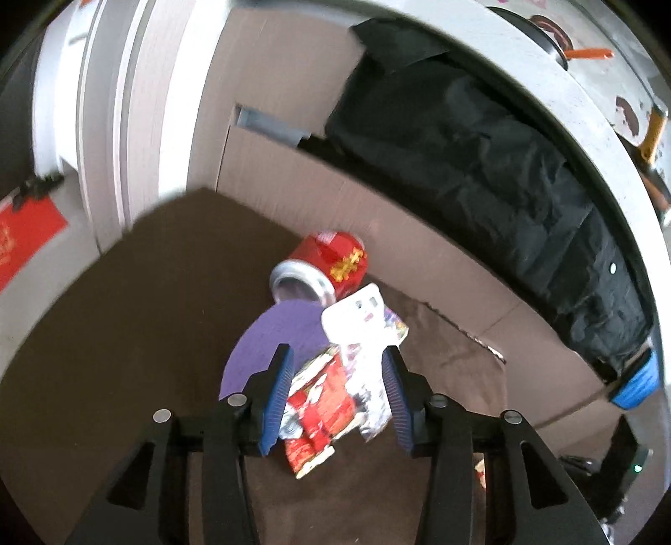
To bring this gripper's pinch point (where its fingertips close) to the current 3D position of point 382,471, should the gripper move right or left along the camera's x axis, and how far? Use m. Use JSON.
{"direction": "right", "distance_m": 0.037}

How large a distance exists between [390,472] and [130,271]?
0.961 ft

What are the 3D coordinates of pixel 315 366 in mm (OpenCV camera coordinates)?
(-12, 46, 141)

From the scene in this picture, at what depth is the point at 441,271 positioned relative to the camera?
11.53 inches

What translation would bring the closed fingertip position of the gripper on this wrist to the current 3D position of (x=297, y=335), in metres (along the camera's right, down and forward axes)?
(-0.025, -0.003, 0.033)

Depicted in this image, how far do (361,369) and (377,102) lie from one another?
0.718ft

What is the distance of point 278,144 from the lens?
254 millimetres

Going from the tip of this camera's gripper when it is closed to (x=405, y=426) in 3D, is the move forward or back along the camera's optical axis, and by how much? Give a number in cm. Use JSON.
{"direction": "back", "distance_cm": 5.8}

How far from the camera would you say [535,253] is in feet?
0.70

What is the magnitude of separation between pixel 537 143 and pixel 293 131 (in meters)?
0.26

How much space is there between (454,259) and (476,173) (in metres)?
0.11

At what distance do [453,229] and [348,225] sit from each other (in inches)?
4.70

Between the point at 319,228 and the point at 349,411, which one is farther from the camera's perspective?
the point at 319,228

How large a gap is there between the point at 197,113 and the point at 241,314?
265mm

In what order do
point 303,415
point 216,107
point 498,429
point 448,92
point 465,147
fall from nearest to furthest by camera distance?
point 498,429
point 303,415
point 448,92
point 465,147
point 216,107

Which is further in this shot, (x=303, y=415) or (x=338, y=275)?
(x=338, y=275)

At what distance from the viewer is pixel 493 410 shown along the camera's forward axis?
25.9cm

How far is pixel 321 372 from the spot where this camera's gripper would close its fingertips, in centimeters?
2.1

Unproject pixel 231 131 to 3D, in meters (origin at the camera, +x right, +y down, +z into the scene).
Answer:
(-0.128, -0.187, 0.253)

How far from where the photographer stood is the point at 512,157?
171 millimetres

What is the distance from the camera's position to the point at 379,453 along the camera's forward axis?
6.99 inches

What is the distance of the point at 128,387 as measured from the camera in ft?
0.43

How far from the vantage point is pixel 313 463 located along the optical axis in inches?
5.99

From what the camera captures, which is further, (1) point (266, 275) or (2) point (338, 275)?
(1) point (266, 275)

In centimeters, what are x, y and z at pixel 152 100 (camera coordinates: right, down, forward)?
(-18.4, -18.4, 15.5)

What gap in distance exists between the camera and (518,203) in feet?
0.64

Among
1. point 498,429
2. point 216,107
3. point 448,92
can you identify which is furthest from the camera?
point 216,107
